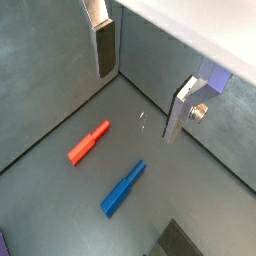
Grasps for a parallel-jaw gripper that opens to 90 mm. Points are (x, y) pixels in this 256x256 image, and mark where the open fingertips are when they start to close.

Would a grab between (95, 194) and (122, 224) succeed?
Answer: Yes

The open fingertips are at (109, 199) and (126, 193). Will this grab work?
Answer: No

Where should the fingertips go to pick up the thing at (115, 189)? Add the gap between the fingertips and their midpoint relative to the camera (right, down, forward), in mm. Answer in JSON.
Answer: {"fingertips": [[117, 177], [133, 198]], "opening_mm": 42, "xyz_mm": [0, 82, 291]}

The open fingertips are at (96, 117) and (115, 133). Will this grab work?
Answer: No

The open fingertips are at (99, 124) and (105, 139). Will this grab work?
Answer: Yes

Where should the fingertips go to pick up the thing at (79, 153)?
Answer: [[80, 136], [98, 154]]

